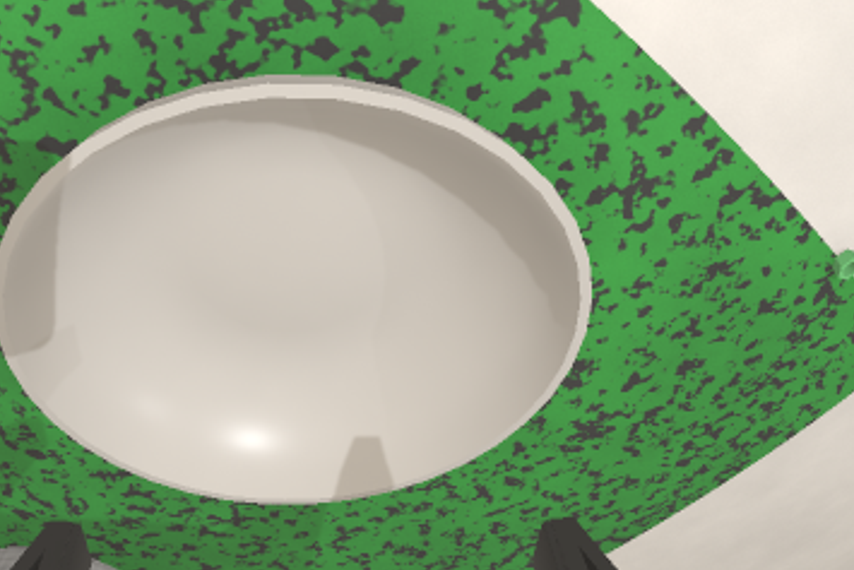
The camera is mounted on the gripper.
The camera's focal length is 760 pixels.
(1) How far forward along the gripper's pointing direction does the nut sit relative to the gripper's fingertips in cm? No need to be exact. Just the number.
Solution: 10
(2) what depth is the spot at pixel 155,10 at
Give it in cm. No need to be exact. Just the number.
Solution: 17
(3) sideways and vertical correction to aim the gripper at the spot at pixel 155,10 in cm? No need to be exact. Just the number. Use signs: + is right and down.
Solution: (-3, -8)
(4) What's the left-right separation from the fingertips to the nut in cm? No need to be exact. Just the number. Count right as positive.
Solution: 19
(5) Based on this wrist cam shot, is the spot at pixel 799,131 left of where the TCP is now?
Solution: No.
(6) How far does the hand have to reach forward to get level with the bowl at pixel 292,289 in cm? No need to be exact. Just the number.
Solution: 9
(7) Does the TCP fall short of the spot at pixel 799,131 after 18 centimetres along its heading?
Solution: No.
